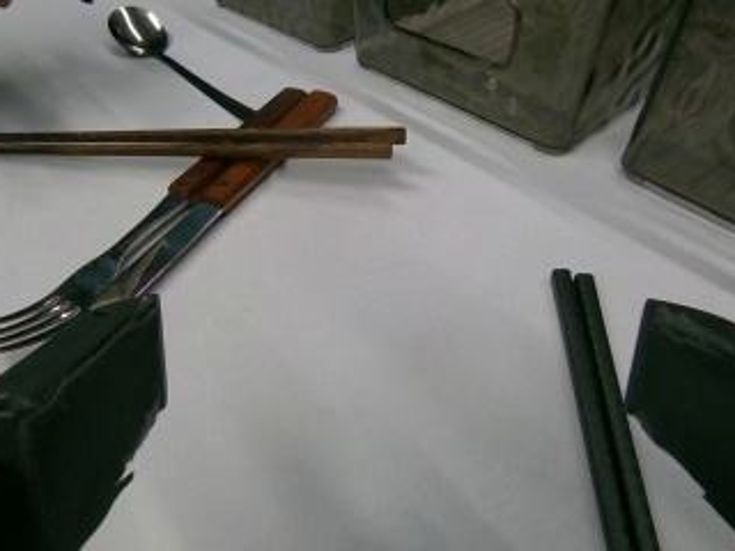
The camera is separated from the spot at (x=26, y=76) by 33.4 cm.
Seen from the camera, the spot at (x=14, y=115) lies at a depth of 29.7 cm.
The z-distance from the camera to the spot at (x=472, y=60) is 24.1 cm.
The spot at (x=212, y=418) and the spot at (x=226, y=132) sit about 14.1 cm from each other.
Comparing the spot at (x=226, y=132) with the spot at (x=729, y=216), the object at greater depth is the spot at (x=226, y=132).
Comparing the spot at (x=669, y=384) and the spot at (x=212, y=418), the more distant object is the spot at (x=212, y=418).
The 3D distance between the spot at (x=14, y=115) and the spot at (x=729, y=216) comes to 37.9 cm.
